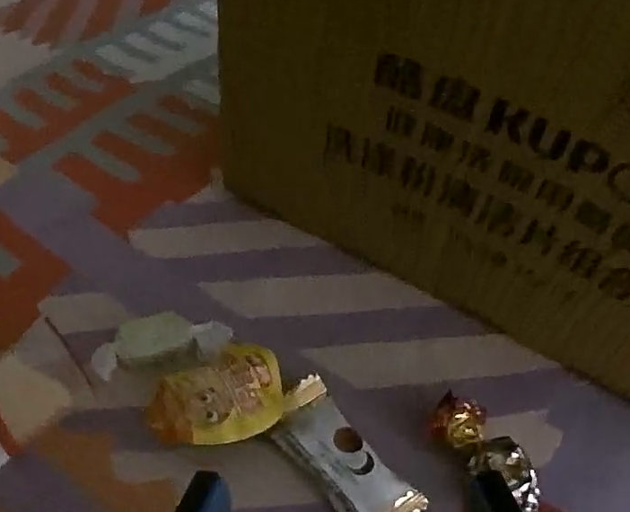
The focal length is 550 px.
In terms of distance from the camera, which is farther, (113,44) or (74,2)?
(74,2)

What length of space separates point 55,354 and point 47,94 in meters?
0.205

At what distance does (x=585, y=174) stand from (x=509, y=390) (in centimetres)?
8.7

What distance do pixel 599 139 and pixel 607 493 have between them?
0.122 meters

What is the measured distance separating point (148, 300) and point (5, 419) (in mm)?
73

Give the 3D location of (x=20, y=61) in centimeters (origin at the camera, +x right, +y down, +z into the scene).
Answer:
(-21.8, -15.1, 35.3)

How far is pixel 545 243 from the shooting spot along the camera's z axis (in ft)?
0.549

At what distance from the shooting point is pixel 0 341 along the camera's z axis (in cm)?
19.1

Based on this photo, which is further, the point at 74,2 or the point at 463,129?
the point at 74,2

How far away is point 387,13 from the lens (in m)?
0.150

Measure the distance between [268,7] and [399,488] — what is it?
0.160m

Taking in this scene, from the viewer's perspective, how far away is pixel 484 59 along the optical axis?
14.2cm

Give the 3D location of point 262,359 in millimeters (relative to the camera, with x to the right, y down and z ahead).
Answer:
(-17, 33, 177)

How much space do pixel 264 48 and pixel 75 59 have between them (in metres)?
0.234

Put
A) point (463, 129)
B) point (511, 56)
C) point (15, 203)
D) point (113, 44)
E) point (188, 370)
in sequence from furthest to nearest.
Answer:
1. point (113, 44)
2. point (15, 203)
3. point (188, 370)
4. point (463, 129)
5. point (511, 56)

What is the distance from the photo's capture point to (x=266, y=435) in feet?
0.568

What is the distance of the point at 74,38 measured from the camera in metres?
0.376

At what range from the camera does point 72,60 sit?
34.9 centimetres

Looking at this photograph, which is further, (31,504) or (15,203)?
(15,203)

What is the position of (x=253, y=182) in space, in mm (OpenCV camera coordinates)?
(-26, -31, 235)

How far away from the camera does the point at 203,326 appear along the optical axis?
7.67 inches

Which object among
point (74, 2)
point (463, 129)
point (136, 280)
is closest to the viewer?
point (463, 129)

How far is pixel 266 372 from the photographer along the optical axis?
0.174 metres
